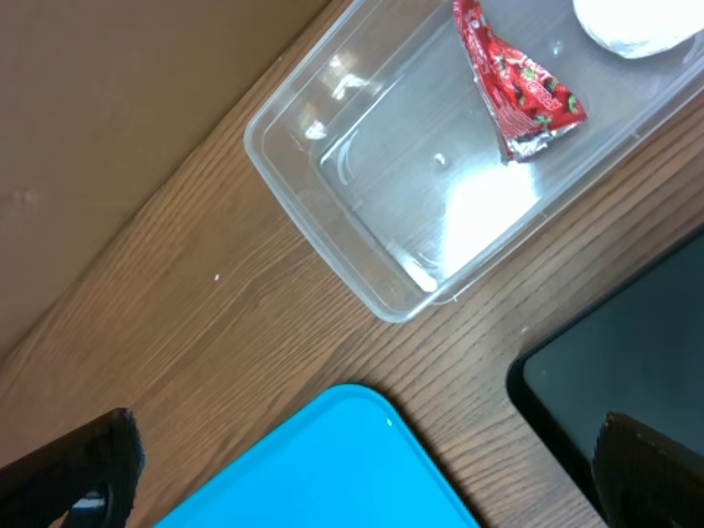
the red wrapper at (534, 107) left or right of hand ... Right
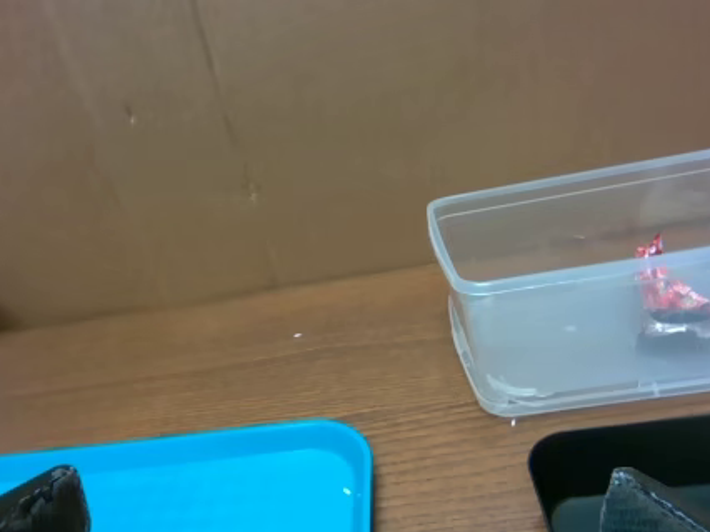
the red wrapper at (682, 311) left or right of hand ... Right
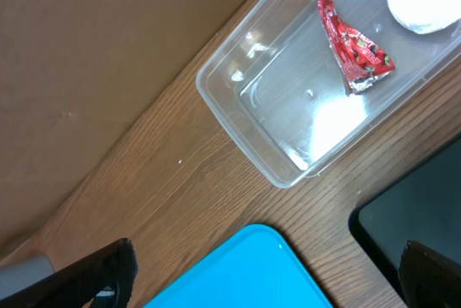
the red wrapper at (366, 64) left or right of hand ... Right
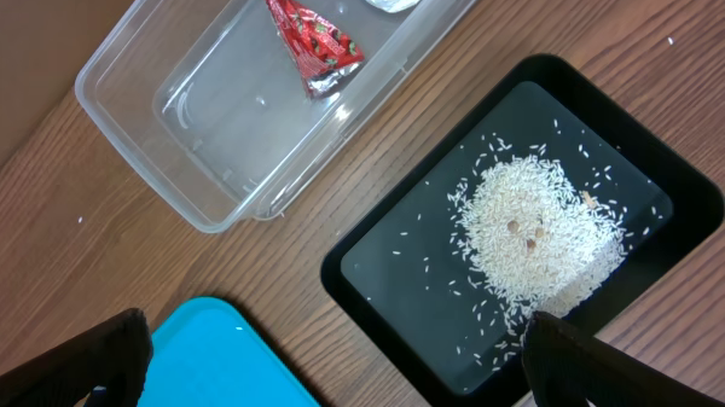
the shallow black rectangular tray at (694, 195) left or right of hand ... Right
